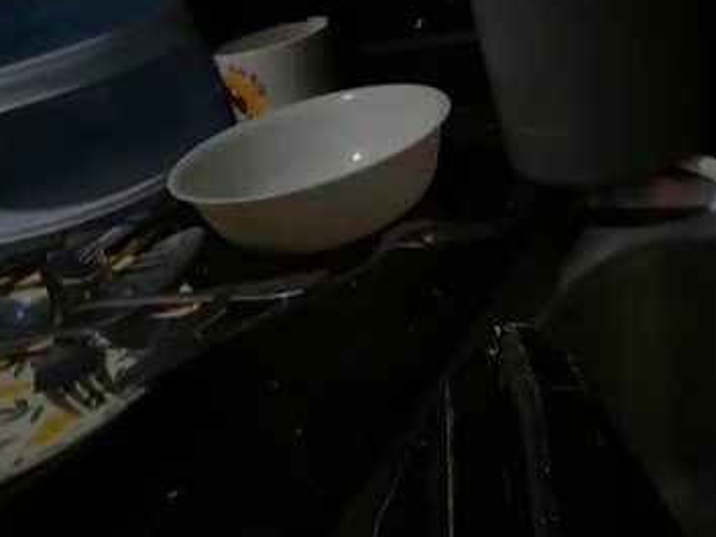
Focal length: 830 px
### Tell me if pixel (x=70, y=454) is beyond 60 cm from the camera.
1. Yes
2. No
2.

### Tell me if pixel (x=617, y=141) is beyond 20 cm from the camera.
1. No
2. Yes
2.

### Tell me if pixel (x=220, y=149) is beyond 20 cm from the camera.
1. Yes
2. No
1.

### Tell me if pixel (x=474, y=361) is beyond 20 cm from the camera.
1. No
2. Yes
1.

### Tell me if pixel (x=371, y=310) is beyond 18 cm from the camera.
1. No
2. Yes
2.

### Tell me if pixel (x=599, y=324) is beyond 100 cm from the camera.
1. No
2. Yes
1.

